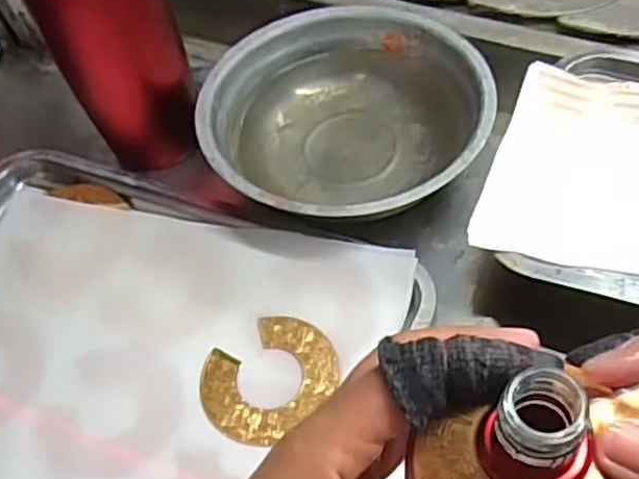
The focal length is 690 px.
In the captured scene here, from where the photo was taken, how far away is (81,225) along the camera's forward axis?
0.52m

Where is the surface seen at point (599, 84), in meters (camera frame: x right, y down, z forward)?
(0.195, -0.106, 0.477)

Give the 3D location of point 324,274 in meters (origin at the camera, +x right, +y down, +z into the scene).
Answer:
(0.004, 0.024, 0.459)

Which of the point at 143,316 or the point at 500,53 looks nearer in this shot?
the point at 143,316

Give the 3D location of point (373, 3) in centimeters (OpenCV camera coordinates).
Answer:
(4.5, -18.4, 57.2)

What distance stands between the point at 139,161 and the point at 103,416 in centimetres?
20.6

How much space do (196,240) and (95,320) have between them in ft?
0.28

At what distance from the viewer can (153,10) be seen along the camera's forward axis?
0.48 meters

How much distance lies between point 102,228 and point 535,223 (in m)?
0.30

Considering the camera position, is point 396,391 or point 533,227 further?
point 533,227

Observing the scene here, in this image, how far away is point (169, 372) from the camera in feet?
1.43

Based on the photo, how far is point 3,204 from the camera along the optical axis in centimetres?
53.5

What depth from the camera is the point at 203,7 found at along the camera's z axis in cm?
65.0

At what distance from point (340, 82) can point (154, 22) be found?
0.14 m

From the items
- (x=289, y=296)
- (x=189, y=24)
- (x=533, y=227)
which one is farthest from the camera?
(x=189, y=24)

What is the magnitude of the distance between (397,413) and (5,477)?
0.30 metres

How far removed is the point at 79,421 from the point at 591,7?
0.49 meters

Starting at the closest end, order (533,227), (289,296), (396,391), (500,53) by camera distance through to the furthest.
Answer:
1. (396,391)
2. (533,227)
3. (289,296)
4. (500,53)

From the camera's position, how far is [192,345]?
1.459 feet

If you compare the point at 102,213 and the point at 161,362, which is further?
the point at 102,213

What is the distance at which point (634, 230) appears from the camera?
0.41 meters

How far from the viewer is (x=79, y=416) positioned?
433 millimetres

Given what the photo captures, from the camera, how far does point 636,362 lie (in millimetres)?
204
